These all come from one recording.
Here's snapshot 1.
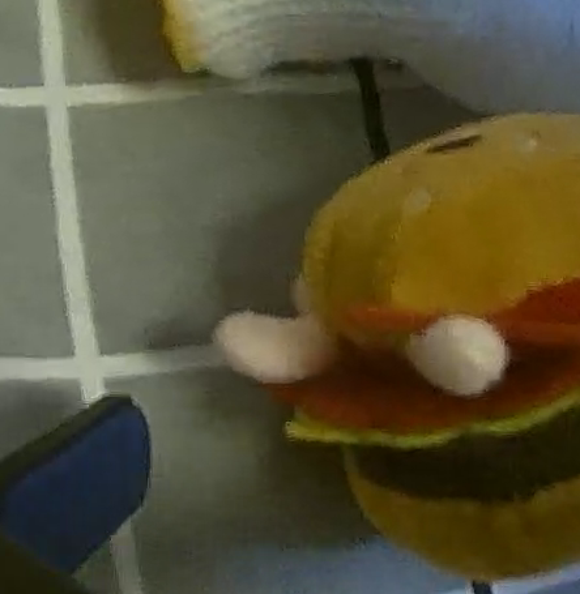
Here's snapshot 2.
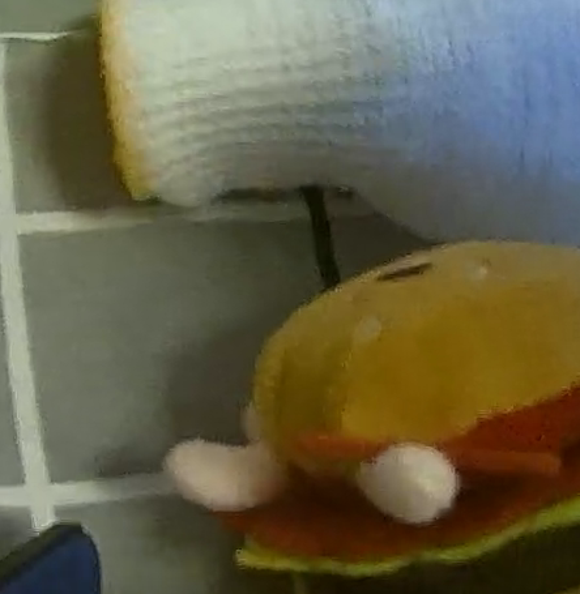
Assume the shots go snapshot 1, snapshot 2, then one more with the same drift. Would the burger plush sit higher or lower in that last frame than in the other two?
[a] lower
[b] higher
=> a
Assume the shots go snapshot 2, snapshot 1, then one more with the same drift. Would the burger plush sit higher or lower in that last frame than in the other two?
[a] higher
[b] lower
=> a
